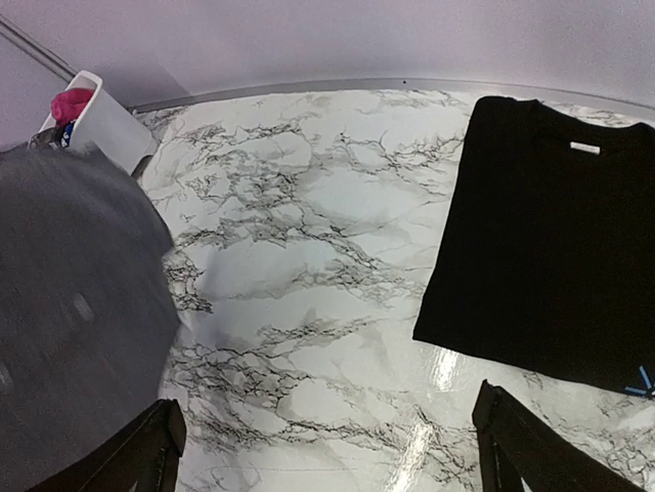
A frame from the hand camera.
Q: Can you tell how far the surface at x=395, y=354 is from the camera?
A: Approximately 11.8 inches
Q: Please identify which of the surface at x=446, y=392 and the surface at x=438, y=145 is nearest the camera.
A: The surface at x=446, y=392
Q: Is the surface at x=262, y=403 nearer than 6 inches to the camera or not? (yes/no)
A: No
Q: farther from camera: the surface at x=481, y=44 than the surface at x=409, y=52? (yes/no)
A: No
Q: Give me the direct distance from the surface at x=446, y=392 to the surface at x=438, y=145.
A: Approximately 9.6 inches
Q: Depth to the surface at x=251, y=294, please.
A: Approximately 15.3 inches
